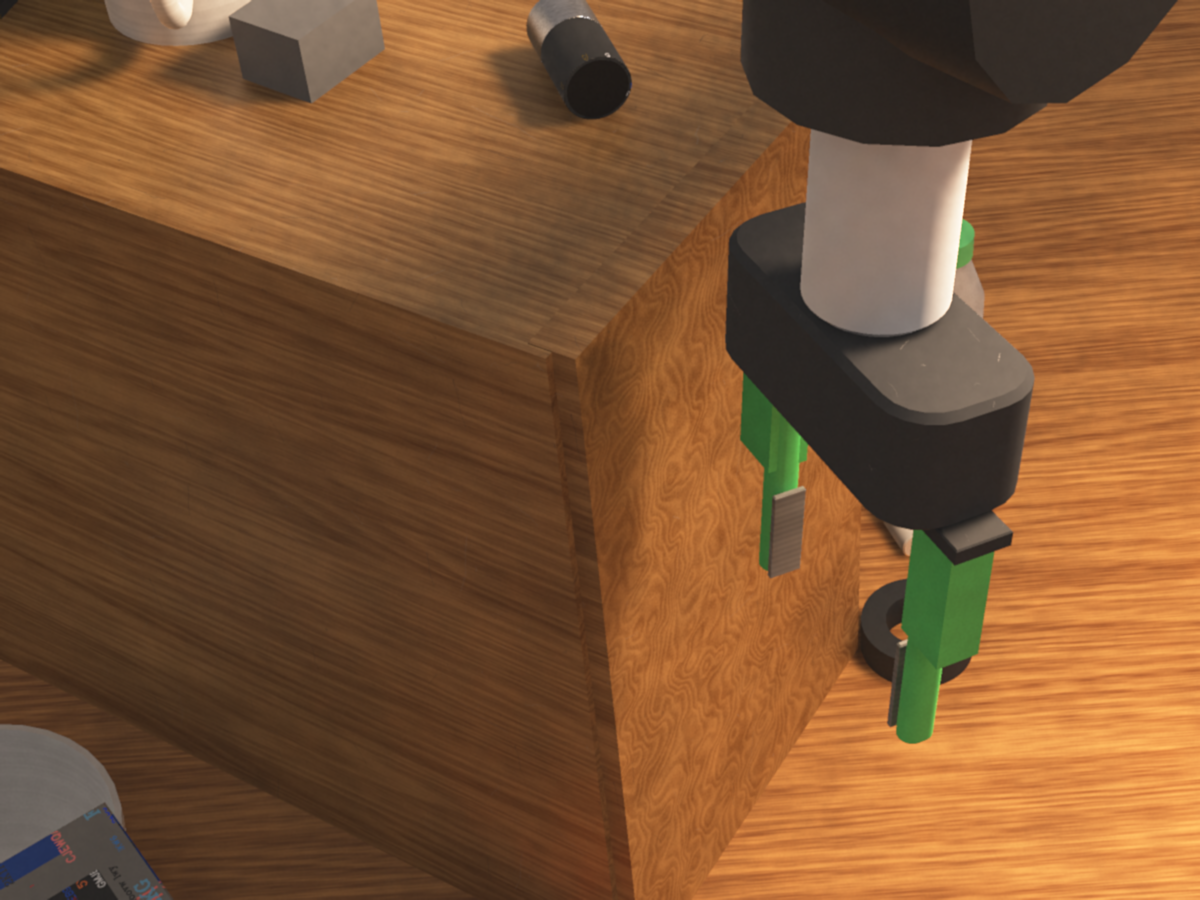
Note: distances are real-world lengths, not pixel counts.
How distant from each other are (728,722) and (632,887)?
0.279 ft

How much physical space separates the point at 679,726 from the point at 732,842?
0.426 ft

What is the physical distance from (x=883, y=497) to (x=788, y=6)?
14.4cm

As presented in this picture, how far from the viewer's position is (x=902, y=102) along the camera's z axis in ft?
1.57

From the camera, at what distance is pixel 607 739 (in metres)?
0.75

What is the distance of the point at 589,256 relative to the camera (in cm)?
65.1

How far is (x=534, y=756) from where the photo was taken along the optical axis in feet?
2.56

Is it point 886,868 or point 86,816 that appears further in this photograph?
point 886,868

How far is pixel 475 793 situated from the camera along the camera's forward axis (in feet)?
2.72

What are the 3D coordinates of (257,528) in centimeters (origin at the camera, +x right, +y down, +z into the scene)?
(-13.8, 3.2, 78.4)

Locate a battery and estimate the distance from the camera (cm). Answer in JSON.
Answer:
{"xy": [579, 57], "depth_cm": 69.5}

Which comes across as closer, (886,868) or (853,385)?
(853,385)

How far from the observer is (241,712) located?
903 millimetres

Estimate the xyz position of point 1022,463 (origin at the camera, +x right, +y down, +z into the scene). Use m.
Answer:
(0.233, 0.007, 1.071)

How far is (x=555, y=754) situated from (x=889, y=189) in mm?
331

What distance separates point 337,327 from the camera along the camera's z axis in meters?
0.67

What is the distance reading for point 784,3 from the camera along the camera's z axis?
480 millimetres

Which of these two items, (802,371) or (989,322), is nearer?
(802,371)
